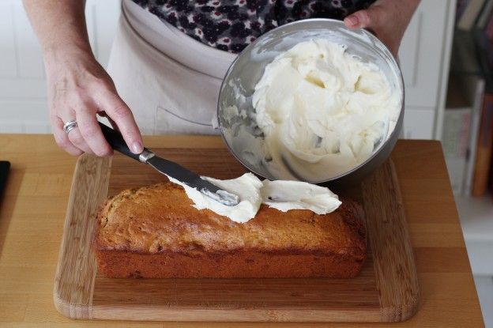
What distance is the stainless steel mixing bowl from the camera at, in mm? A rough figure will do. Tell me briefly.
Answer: The depth is 1342 mm.
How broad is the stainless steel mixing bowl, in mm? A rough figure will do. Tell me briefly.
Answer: roughly 209 mm
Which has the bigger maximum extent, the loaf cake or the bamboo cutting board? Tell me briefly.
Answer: Going with the bamboo cutting board.
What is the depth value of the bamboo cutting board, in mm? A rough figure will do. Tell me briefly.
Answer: Approximately 1194 mm.
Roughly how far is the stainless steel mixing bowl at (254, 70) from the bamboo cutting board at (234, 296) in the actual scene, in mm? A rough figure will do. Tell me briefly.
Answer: It comes to 286 mm.
